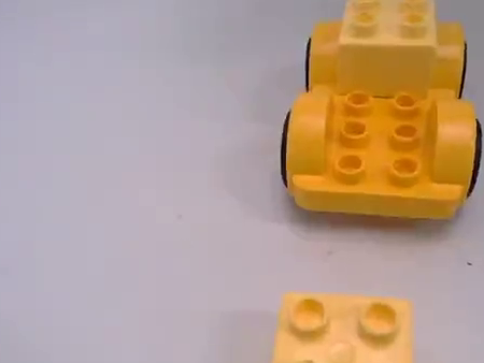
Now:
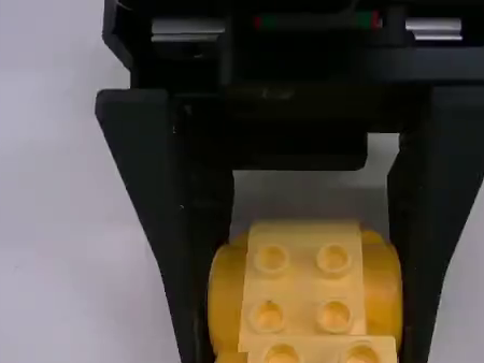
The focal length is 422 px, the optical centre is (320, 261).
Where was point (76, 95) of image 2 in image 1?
out of view
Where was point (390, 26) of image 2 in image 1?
out of view
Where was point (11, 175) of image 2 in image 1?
[163, 27]
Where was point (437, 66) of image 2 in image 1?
out of view
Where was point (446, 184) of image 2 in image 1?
out of view
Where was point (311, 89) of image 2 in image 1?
out of view
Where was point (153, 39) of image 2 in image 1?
out of view
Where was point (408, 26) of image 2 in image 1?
out of view
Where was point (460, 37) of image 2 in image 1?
out of view
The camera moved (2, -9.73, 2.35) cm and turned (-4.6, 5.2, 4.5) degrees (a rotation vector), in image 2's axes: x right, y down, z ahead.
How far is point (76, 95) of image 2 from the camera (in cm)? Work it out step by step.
Match in image 1: out of view, so can't triangulate
Depth ≈ 20.5 cm
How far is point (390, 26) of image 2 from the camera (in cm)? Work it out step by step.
Match in image 1: out of view, so can't triangulate
Depth ≈ 9.6 cm
